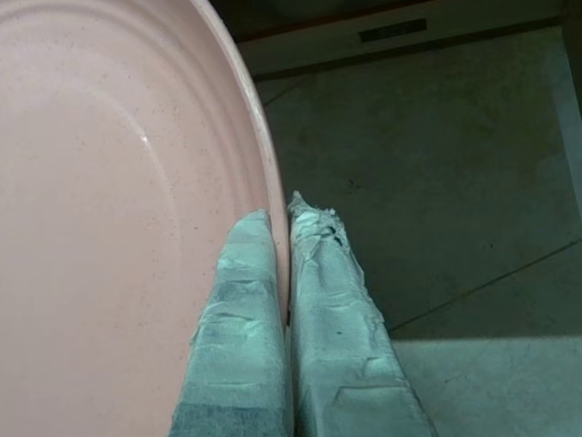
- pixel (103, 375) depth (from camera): 17.1 cm.
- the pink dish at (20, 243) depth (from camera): 18.2 cm.
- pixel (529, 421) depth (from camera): 63.4 cm.
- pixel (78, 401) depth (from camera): 17.2 cm.
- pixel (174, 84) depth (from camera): 16.4 cm.
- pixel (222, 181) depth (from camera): 16.0 cm.
